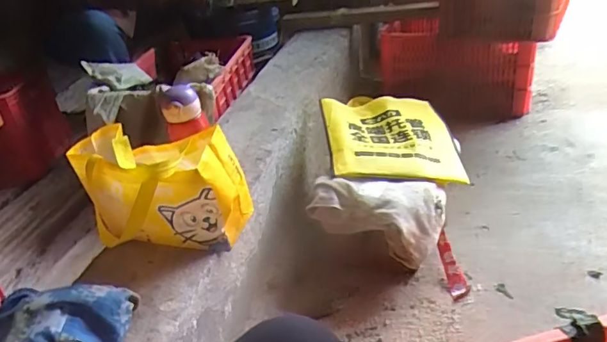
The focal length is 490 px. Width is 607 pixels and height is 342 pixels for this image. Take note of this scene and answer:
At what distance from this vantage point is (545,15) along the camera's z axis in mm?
1447

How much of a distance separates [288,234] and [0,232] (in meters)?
0.81

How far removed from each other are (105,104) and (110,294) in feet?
2.38

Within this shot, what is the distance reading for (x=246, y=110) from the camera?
4.192 feet

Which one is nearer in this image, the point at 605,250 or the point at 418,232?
the point at 418,232

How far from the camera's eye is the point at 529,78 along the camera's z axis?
5.358ft

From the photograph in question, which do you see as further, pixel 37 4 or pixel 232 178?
pixel 37 4

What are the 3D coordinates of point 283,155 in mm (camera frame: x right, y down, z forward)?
(-47, -35, 1133)

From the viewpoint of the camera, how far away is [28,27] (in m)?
1.45

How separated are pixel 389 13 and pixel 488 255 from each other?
3.209 feet

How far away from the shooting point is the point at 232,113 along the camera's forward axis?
50.92 inches

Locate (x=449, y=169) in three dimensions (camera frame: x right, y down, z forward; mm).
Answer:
(320, -4, 1075)

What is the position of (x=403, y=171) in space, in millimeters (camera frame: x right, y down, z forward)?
(221, 2, 1086)

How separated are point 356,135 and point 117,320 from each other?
2.252ft

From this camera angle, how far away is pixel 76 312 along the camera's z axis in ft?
2.05

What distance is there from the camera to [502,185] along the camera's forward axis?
1307mm

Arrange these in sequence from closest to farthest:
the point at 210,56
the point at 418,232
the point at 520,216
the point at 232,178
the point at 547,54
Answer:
1. the point at 232,178
2. the point at 418,232
3. the point at 520,216
4. the point at 210,56
5. the point at 547,54

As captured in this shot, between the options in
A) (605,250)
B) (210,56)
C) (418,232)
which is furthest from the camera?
(210,56)

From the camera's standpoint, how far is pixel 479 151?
1418mm

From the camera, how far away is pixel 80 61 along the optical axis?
144.7 centimetres

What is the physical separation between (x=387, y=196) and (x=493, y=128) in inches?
29.27

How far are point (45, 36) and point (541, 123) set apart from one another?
155.1 centimetres

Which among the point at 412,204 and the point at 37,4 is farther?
the point at 37,4
